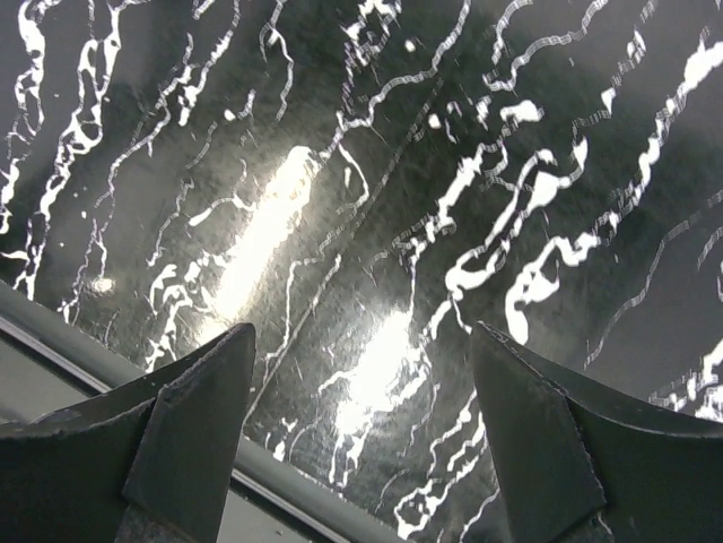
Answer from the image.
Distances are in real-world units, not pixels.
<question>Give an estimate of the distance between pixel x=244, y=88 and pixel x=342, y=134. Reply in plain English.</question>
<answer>I get 0.074 meters.</answer>
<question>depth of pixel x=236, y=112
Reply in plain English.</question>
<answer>Its depth is about 0.296 meters.</answer>
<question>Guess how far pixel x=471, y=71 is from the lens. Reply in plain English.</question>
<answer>Somewhere near 0.271 meters.</answer>
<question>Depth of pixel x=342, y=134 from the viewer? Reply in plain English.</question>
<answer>I'd estimate 0.287 meters.</answer>
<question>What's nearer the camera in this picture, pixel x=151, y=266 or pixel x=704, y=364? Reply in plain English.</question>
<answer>Closer: pixel x=704, y=364</answer>
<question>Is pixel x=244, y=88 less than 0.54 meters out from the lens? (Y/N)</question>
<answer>Y</answer>
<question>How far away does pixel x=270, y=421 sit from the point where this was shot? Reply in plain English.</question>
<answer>It's about 0.320 meters away.</answer>
